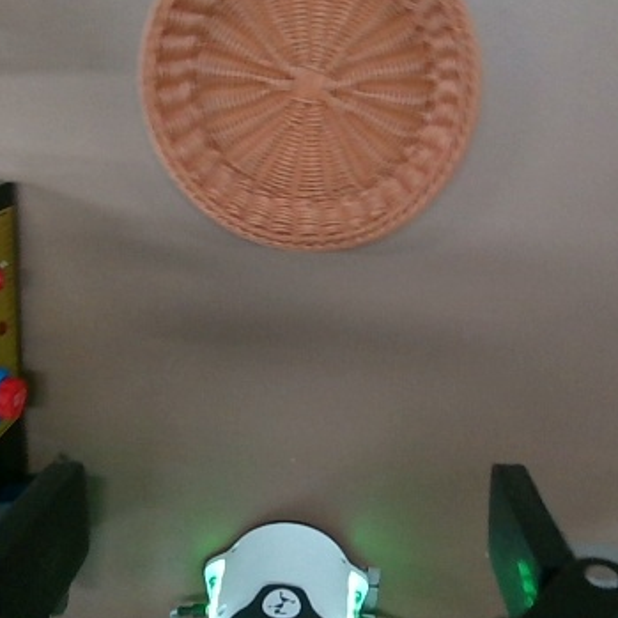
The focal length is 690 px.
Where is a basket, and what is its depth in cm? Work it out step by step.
Pixel: (309, 75)
Edge pixels: (140, 76), (478, 76)
Size in pixels = 478 − 140 = 338 px
Real size ≈ 29.1 cm
Distance from the camera = focal length × real size / size in pixels = 690 × 29.1 / 338 = 59.4 cm
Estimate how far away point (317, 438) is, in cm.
75.2
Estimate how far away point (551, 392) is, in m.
0.729
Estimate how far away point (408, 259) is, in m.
0.693
